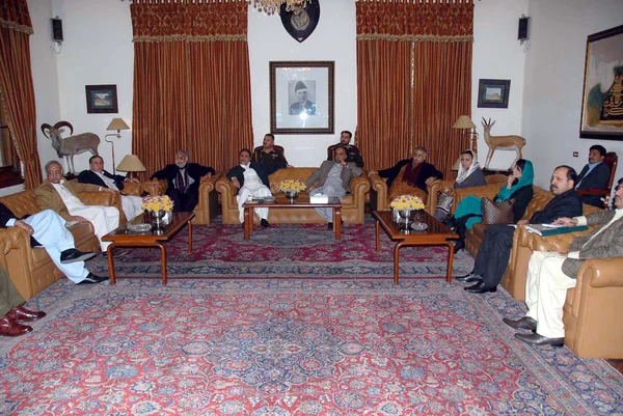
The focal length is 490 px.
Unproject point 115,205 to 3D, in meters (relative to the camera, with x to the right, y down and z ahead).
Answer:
(-2.74, -0.03, 6.81)

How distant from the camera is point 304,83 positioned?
918 centimetres

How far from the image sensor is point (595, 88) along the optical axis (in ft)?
22.4

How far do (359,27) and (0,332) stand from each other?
7409 millimetres

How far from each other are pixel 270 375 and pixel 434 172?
5.25 meters

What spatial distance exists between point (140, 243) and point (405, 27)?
6.38 metres

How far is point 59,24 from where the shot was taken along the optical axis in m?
8.88

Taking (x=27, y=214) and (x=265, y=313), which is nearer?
(x=265, y=313)

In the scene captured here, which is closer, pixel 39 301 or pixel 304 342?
pixel 304 342

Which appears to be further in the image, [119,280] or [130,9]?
[130,9]

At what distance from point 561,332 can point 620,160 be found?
367cm

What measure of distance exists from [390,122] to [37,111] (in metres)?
6.33

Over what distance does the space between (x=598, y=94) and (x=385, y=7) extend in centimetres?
396

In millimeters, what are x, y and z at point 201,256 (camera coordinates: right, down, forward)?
(-1393, 621, 6188)

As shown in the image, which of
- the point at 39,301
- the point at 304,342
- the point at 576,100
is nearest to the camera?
the point at 304,342

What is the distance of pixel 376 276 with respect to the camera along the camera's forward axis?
5410 millimetres

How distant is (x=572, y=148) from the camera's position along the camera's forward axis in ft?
24.5

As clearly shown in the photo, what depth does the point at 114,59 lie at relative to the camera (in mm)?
9180

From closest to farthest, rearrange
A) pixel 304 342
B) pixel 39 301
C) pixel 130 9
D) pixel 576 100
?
pixel 304 342 < pixel 39 301 < pixel 576 100 < pixel 130 9

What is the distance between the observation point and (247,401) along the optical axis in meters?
3.11

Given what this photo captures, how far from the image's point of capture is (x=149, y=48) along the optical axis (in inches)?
356

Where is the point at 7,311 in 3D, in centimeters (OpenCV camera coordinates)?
(-251, 86, 402)

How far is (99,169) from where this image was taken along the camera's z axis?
286 inches
